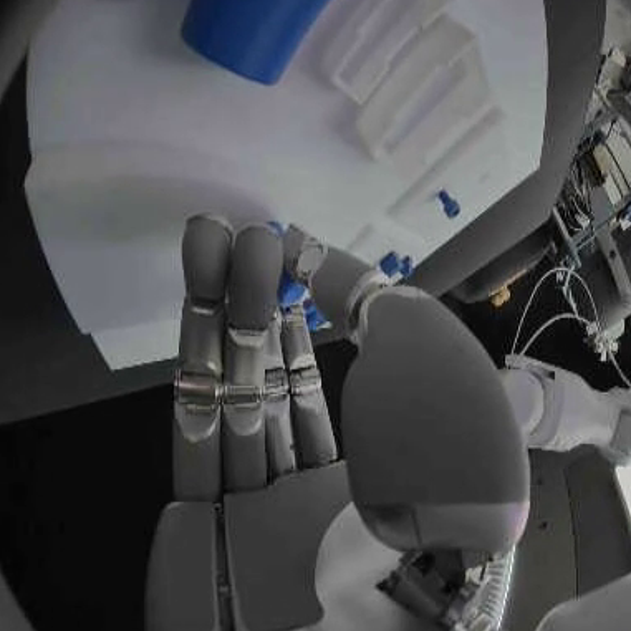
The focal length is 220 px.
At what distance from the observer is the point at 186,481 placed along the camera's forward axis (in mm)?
66

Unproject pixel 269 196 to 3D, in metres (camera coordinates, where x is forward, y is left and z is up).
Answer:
(0.118, 0.027, 0.054)

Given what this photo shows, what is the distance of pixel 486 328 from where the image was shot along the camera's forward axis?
221.6cm

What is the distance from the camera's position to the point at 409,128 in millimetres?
106

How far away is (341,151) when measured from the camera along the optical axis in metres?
0.111

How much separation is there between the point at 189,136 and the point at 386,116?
0.095m

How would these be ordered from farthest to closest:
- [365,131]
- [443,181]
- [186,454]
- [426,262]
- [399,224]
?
[426,262] → [399,224] → [443,181] → [365,131] → [186,454]

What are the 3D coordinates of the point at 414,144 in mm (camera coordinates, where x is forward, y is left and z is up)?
(117, -61, 88)

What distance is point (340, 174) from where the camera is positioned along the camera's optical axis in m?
0.125

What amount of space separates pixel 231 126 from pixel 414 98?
92 mm

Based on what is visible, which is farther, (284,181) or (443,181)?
(443,181)

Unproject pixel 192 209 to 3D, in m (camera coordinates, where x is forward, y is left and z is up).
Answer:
(0.100, 0.063, 0.044)

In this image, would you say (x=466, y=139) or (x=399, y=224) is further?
(x=399, y=224)

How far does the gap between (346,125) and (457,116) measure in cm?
7.6

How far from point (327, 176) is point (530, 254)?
1.452 m

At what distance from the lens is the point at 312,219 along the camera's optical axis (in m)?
0.150

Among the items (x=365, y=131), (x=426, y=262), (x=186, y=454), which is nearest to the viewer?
(x=186, y=454)

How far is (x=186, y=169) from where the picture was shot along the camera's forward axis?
8.1 cm

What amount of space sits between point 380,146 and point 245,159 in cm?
7.6

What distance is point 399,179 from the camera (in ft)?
0.466

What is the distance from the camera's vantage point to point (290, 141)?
95 millimetres

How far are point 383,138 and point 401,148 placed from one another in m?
0.018

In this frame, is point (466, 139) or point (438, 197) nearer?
point (466, 139)
